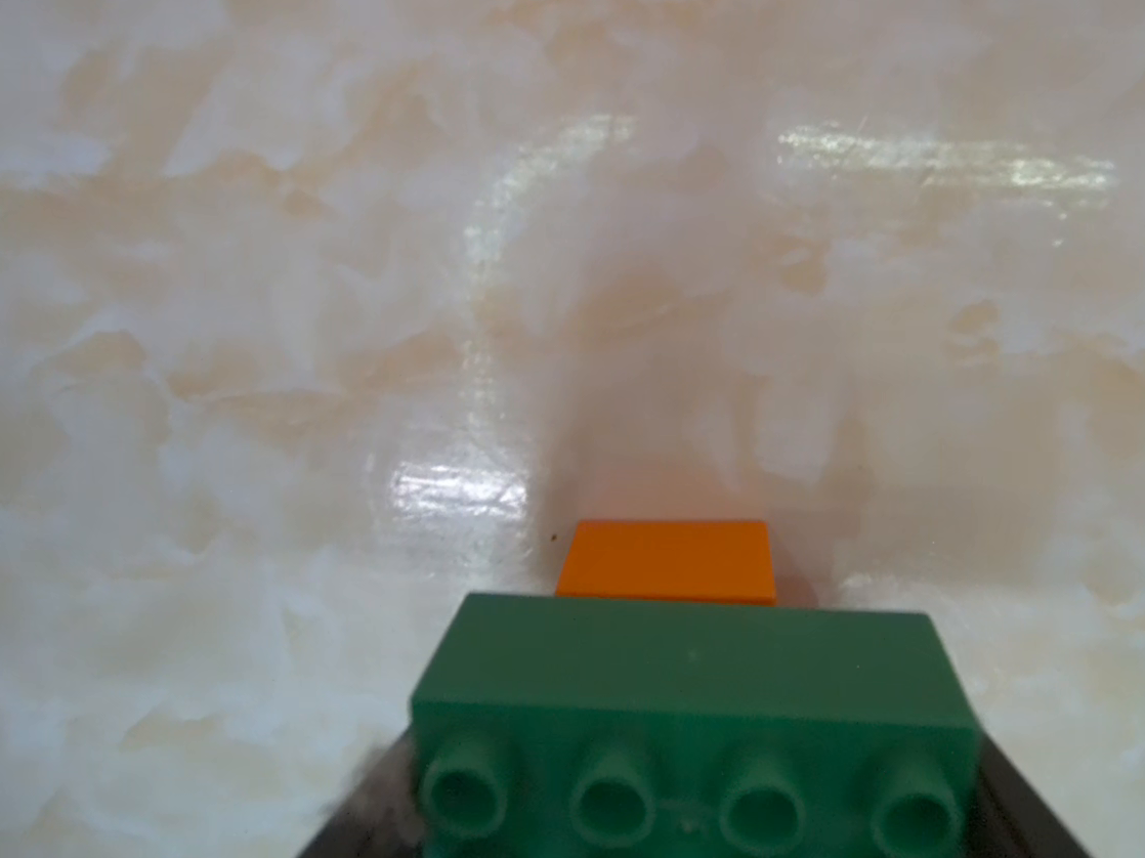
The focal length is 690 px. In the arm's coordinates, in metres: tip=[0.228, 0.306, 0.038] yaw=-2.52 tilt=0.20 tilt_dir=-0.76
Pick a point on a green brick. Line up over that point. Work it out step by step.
Green brick: at (610, 708)
Spot straight below the gripper: (680, 755)
Gap right in the image ~ -0.007 m
Gap up in the image ~ 0.025 m
Image right, in the arm's axes = (cos(yaw), sin(yaw)) = (cos(-2.52), sin(-2.52)) = (-0.813, -0.582)
Image up, in the arm's axes = (-sin(yaw), cos(yaw)) = (0.582, -0.813)
Move = gap right * image right + gap up * image up = -0.007 * (-0.813, -0.582) + 0.025 * (0.582, -0.813) = (0.020, -0.016) m
Goal = tip + move = (0.228, 0.306) + (0.020, -0.016) = (0.248, 0.290) m
Distance to move = sqrt(0.020**2 + (-0.016)**2) = 0.026 m
Already lined up (within 0.02 m)? 0.026 >= 0.02, so no
